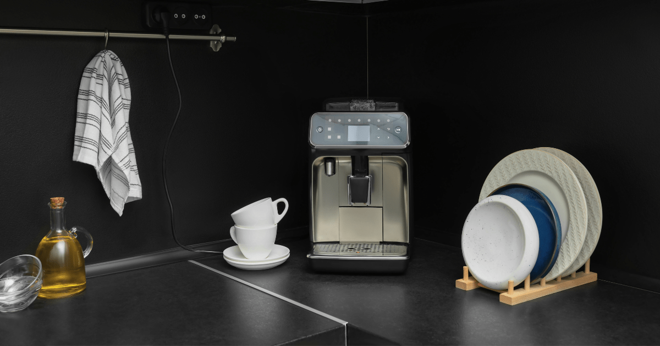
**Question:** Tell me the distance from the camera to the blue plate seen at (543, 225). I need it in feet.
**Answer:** Roughly 5.9 feet

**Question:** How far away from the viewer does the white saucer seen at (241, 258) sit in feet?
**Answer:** Roughly 6.7 feet

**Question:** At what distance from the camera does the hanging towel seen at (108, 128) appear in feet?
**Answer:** Roughly 6.4 feet

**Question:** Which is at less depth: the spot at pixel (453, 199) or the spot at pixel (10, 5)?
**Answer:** The spot at pixel (10, 5)

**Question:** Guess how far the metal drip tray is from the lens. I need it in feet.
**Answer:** Roughly 6.5 feet

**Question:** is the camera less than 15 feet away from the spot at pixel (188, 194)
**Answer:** Yes

